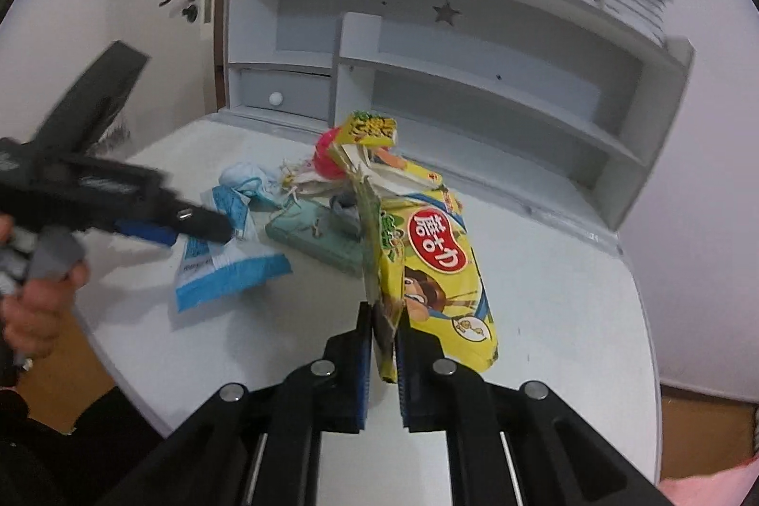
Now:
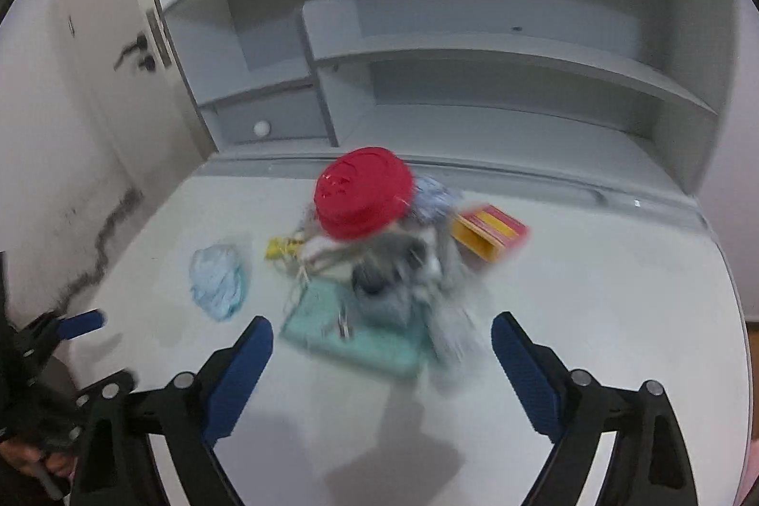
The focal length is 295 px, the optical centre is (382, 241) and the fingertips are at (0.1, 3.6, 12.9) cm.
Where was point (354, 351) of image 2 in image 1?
[320, 246]
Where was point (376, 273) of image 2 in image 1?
[350, 195]
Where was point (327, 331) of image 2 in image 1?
[302, 230]
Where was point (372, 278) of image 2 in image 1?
[346, 198]
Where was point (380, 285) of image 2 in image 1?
[352, 203]
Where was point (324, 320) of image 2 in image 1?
[302, 223]
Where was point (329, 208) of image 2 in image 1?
[325, 154]
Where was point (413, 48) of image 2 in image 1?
[414, 70]
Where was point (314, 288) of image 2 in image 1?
[299, 204]
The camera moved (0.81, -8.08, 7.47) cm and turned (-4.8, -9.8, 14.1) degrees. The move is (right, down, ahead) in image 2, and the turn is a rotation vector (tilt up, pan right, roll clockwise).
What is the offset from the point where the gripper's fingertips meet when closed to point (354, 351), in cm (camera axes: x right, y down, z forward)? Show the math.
Same point in image 1: (320, 246)
Lens distortion: small
Corrected for the turn = (320, 246) rotated by (4.8, 9.8, -14.1) degrees = (371, 230)
Shift in y = 230 - 351 = -121 px
Pixels from centre = 230 - 241 = -11 px
Depth = (focal length * move down - pixels from centre * move ahead) / shift = (295 * (-8.08) - (-11) * 7.47) / (-121) = (-2383.6 - (-82.17)) / (-121) = -2301.43 / (-121) = 19.0 cm
Right of the camera ~ -1.9 cm
Down from the camera ~ 7.5 cm
From the fingertips = (right, down, depth) - fingertips = (-1.9, 7.5, 19.0) - (0.1, 3.6, 12.9) = (-2.0, 3.9, 6.1) cm
Between the fingers? no
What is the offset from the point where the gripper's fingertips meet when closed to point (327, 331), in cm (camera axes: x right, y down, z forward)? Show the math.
Same point in image 1: (302, 230)
Lens distortion: small
Corrected for the turn = (302, 230) rotated by (4.8, 9.8, -14.1) degrees = (350, 219)
Shift in y = 219 - 331 = -112 px
Pixels from centre = 219 - 241 = -22 px
Depth = (focal length * move down - pixels from centre * move ahead) / shift = (295 * (-8.08) - (-22) * 7.47) / (-112) = (-2383.6 - (-164.34)) / (-112) = -2219.26 / (-112) = 19.8 cm
Right of the camera ~ -3.9 cm
Down from the camera ~ 6.3 cm
From the fingertips = (right, down, depth) - fingertips = (-3.9, 6.3, 19.8) - (0.1, 3.6, 12.9) = (-4.0, 2.7, 6.9) cm
Between the fingers? no
